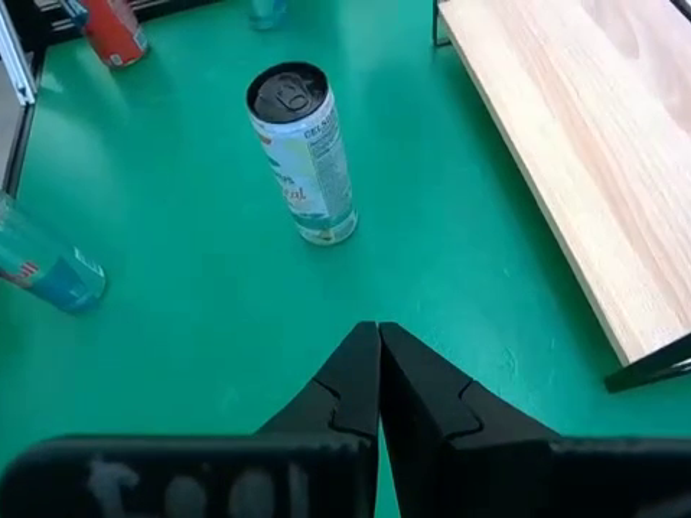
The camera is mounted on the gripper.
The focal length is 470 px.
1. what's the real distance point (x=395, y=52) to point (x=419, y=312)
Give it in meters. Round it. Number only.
0.32
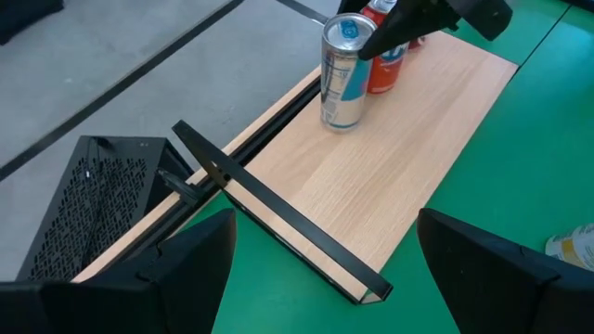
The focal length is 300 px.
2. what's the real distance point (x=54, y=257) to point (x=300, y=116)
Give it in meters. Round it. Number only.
0.66
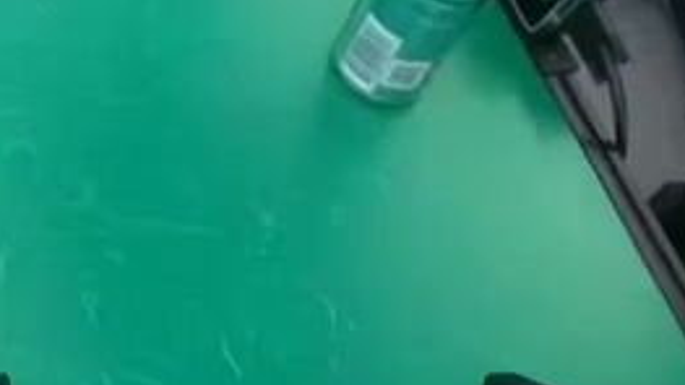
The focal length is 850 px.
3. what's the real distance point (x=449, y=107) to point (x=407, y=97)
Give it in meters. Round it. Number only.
0.03
